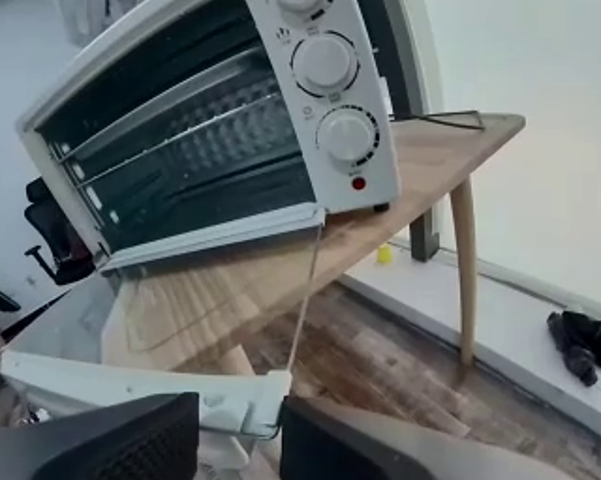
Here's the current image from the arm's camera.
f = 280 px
Query: What is the true 3D distance from point <53, 434> to point <361, 345>?
Result: 1055 mm
Query: What depth does the camera see point <339, 147> at?
Result: 232 mm
Query: Does this frame include the control knobs? Answer yes or no.
Result: yes
